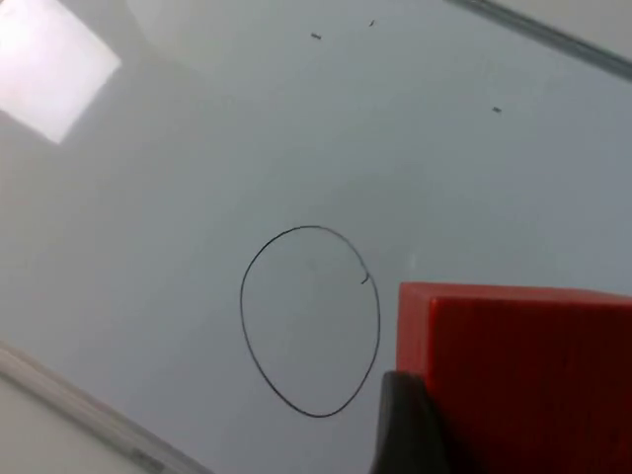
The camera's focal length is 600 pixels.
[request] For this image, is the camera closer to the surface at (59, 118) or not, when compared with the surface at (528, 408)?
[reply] nope
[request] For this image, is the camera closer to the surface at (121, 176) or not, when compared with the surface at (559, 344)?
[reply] nope
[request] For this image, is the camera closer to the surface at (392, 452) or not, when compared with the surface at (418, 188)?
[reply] yep
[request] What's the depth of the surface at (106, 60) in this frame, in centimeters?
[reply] about 44.5 cm
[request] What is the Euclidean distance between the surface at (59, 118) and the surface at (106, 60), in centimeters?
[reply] about 5.5 cm
